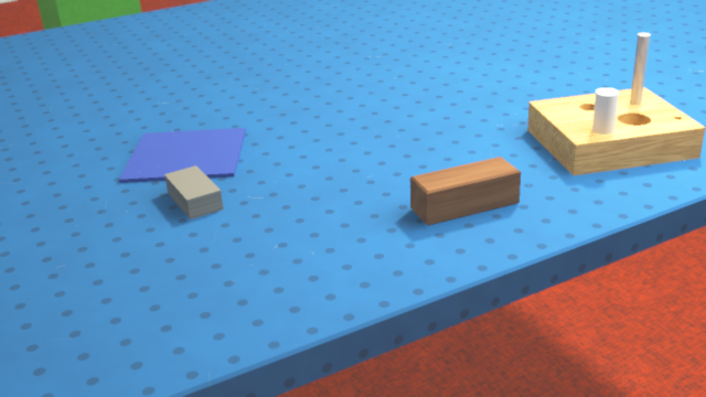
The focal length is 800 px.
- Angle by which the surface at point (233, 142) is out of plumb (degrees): 90°
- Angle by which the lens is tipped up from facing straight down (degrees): 62°
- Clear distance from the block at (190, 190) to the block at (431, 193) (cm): 15.0 cm
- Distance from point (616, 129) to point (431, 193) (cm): 18.9 cm
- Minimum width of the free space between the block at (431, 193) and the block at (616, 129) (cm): 6.5 cm
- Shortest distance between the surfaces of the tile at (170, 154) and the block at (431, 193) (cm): 16.5 cm
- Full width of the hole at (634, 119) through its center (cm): 2.8 cm
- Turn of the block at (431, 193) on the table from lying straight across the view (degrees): 21°
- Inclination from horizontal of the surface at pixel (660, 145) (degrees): 90°
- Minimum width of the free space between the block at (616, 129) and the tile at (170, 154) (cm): 26.7 cm
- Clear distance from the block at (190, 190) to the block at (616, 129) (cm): 28.7 cm
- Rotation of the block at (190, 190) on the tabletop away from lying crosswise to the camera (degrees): 60°
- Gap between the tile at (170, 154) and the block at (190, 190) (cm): 1.0 cm
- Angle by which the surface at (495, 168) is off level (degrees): 0°
